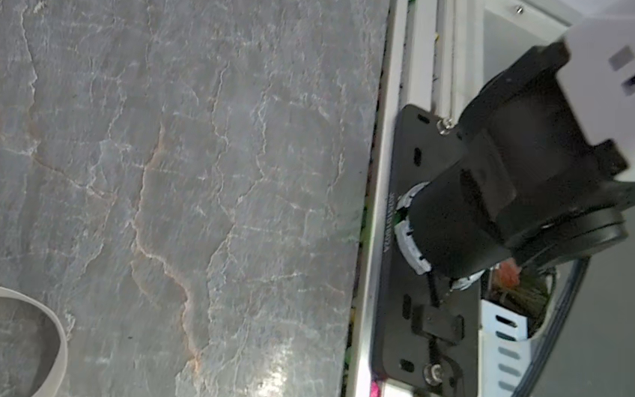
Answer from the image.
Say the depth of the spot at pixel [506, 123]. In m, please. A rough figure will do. 0.25
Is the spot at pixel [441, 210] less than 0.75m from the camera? Yes.
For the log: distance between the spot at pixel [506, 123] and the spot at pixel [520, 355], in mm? 173
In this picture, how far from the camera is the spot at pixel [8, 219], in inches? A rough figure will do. 9
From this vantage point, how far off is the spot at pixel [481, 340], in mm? 346
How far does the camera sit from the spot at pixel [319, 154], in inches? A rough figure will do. 14
